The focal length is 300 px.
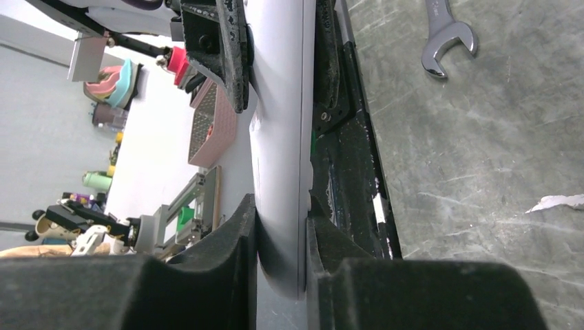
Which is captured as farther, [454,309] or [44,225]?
[44,225]

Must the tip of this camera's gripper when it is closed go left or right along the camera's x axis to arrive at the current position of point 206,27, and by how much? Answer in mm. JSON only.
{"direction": "left", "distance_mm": 38}

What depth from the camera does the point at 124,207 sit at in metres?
2.202

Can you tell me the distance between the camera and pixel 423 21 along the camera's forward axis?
302 mm

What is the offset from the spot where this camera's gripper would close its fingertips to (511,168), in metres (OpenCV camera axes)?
(0.154, -0.016, 0.056)

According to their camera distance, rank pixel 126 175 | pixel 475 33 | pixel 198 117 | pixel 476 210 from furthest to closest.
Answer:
pixel 126 175
pixel 198 117
pixel 475 33
pixel 476 210

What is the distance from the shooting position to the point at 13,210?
7.264 ft

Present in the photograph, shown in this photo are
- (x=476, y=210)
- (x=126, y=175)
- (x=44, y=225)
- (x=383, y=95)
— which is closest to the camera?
(x=476, y=210)

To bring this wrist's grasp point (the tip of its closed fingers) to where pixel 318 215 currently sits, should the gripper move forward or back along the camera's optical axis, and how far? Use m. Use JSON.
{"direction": "back", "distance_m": 0.039}

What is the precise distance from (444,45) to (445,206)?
14.5 cm

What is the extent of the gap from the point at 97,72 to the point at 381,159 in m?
0.889

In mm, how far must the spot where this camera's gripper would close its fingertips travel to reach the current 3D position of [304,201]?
44

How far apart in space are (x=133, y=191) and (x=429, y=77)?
7.814 feet

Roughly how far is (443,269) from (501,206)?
0.705 feet

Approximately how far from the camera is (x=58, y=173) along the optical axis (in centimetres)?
240.9

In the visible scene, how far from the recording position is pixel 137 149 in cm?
247.8

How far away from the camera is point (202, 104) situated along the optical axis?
0.804 meters

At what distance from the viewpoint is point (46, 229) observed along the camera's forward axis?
1.818 meters

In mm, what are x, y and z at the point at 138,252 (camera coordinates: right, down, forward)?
(-457, 257, 856)

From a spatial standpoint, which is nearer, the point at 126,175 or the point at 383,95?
the point at 383,95

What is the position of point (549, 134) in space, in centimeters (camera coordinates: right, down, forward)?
(16.4, -1.9, 19.2)

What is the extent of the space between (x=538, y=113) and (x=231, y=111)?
22.41 inches

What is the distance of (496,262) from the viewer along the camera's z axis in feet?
0.105

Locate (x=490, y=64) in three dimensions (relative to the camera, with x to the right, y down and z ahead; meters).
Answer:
(0.153, -0.079, 0.235)

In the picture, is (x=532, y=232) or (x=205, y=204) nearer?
(x=532, y=232)

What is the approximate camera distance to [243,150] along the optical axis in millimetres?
601

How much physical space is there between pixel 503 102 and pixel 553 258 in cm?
11.1
